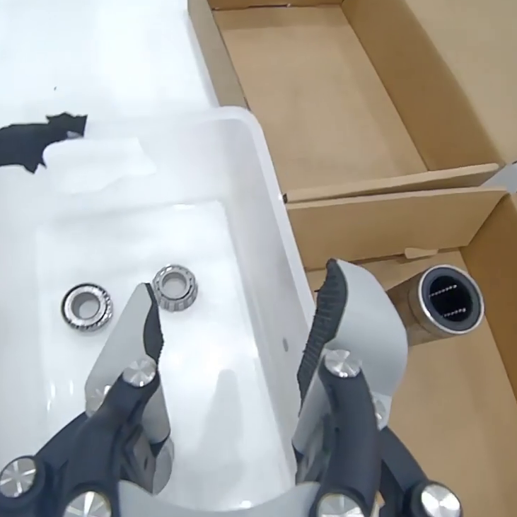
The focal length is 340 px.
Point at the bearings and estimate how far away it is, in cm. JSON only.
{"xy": [88, 306], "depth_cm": 26.9}
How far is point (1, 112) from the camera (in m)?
0.32
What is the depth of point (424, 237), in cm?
29.3
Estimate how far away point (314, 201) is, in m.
0.25
